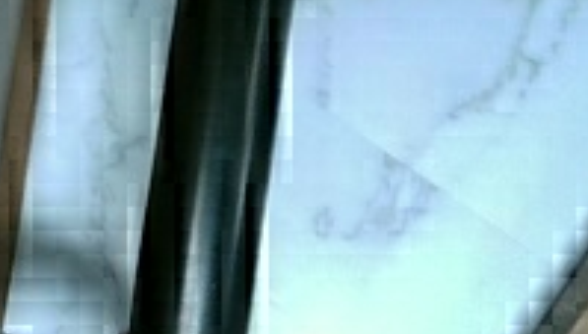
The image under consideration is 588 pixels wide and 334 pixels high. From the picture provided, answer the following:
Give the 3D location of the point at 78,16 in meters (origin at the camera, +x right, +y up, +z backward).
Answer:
(-0.055, 0.039, -0.228)

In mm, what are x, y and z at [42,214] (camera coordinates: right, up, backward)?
(-63, -12, -225)

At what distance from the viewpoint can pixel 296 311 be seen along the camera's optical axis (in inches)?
9.16

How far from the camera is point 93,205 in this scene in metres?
0.227

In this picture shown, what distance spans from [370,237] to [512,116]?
0.048 metres

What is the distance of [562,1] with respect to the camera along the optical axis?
247mm

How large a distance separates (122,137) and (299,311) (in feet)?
0.206

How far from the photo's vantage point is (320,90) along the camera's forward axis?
23.6 cm

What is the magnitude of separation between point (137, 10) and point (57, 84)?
2.8 centimetres

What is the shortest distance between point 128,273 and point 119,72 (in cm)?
5.1

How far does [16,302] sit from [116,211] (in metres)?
0.034

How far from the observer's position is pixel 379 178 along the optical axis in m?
0.237

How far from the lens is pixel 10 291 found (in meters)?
0.224

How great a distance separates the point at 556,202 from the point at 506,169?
0.048ft

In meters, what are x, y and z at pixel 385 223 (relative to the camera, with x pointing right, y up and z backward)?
(0.023, -0.014, -0.236)

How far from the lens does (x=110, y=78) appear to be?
22.9cm

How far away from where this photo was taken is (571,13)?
247mm

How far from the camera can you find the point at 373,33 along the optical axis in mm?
239
